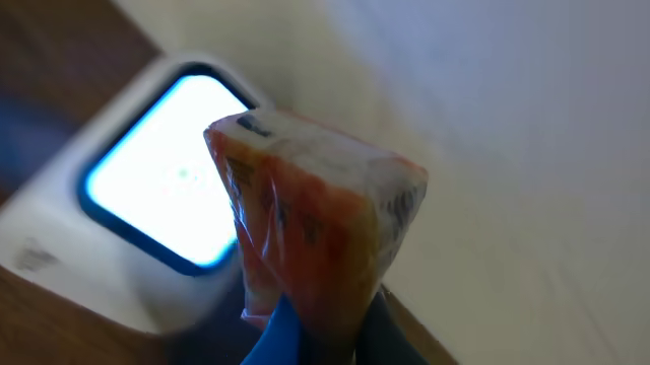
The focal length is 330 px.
deeper of the white rounded scanner near (152, 294) and the point at (94, 338) - The point at (94, 338).
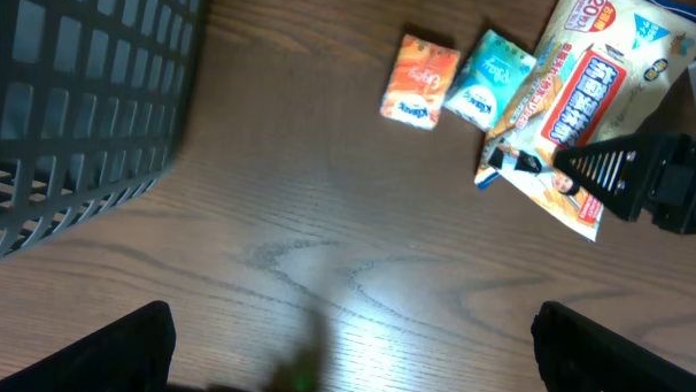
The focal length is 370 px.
deeper of the bag near (588, 90) and the point at (102, 59) - The bag near (588, 90).
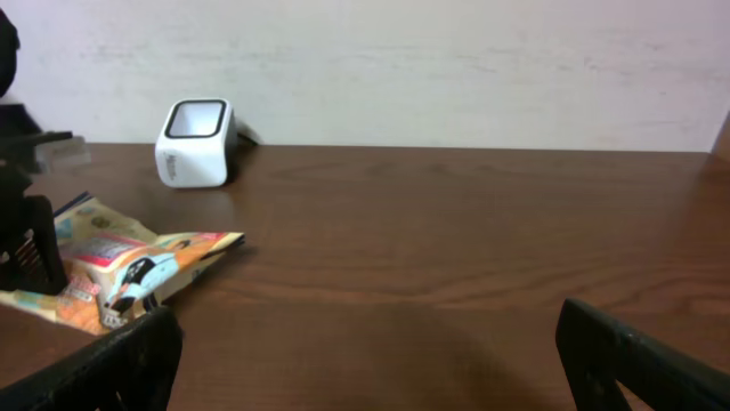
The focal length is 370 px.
deeper of the point at (481, 186) and the point at (151, 105) - The point at (151, 105).
